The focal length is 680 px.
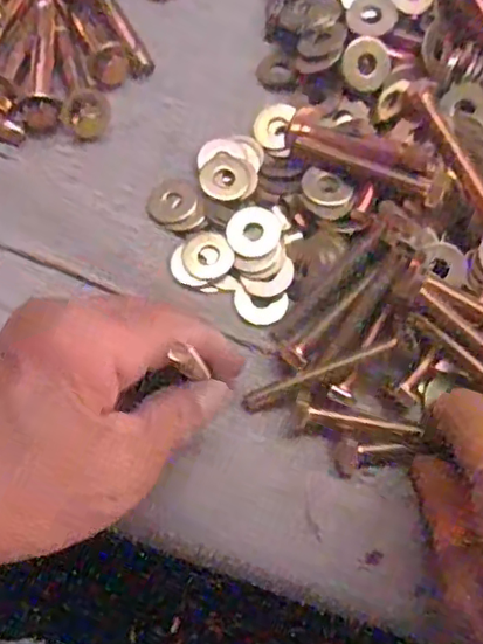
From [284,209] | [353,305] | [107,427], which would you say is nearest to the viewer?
[107,427]

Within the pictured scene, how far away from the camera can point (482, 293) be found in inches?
10.29

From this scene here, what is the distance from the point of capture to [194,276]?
0.906 ft

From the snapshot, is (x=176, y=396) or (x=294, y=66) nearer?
(x=176, y=396)

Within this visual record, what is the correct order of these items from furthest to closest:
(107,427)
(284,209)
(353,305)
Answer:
(284,209), (353,305), (107,427)

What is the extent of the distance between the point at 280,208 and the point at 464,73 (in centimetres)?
8.7

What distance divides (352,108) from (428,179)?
0.055 meters

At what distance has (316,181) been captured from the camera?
282 mm

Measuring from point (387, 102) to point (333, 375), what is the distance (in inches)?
4.88

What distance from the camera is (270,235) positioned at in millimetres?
276

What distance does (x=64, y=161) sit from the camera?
0.945ft

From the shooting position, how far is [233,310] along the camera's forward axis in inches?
10.77

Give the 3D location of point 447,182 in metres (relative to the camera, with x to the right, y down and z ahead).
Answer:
(0.077, -0.052, 0.269)

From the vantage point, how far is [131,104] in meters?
0.304

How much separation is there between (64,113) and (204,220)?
0.078m

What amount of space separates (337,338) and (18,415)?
0.123 metres

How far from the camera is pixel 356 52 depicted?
29.5 centimetres

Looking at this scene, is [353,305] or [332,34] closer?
[353,305]

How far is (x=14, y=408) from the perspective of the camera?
0.186m

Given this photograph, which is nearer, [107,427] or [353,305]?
[107,427]

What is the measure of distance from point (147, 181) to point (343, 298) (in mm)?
99

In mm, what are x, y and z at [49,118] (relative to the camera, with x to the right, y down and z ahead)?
(-83, -87, 294)

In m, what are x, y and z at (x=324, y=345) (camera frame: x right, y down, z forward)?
(0.031, 0.009, 0.258)
